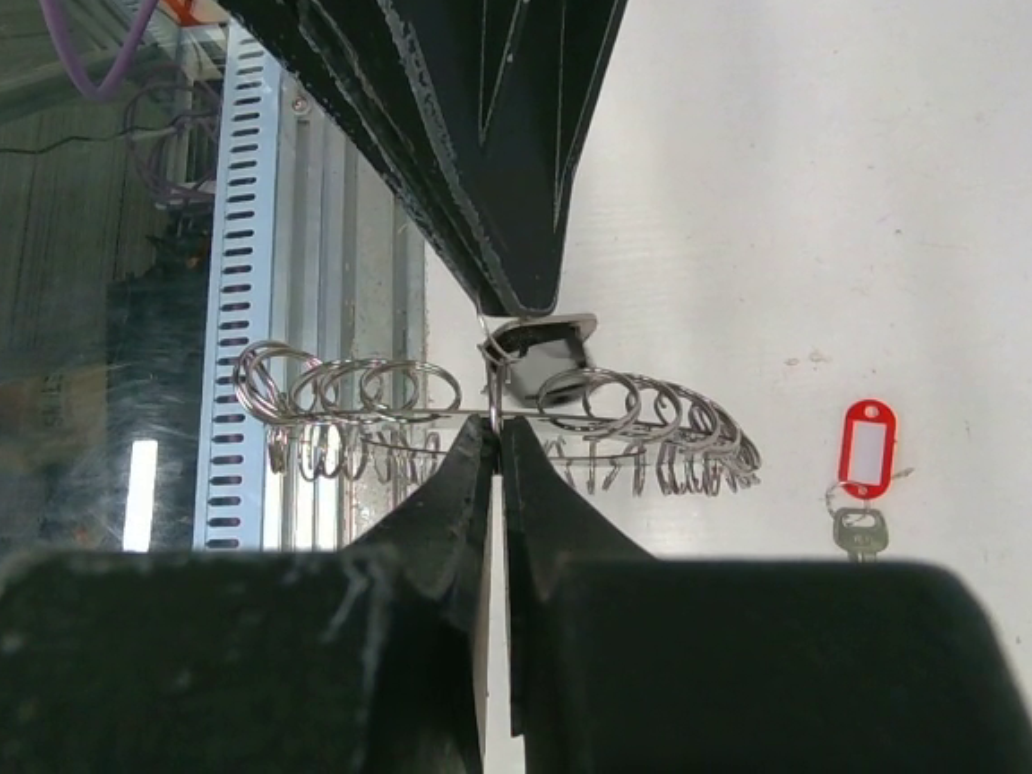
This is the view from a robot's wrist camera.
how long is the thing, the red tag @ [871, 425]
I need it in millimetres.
49 mm
